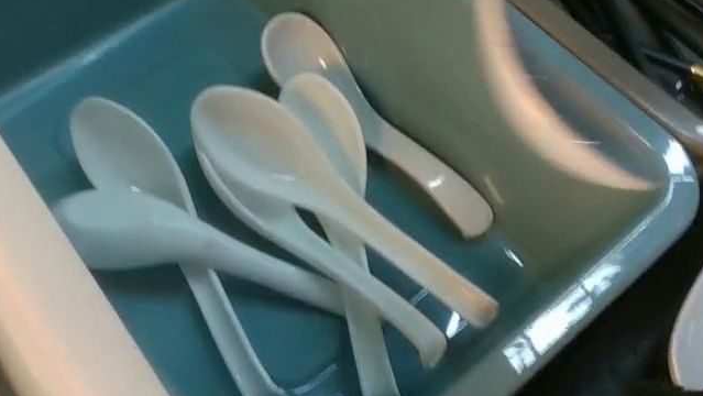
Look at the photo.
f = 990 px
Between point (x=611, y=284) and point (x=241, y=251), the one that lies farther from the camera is point (x=241, y=251).
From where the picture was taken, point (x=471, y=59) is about 44.2 cm away.
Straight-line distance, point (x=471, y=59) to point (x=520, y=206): 7.1 cm.
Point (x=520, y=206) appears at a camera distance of 45.8 cm.
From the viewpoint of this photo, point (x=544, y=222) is 45.0 cm away.
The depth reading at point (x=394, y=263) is 43.5 cm.
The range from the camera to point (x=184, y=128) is 47.5 cm.
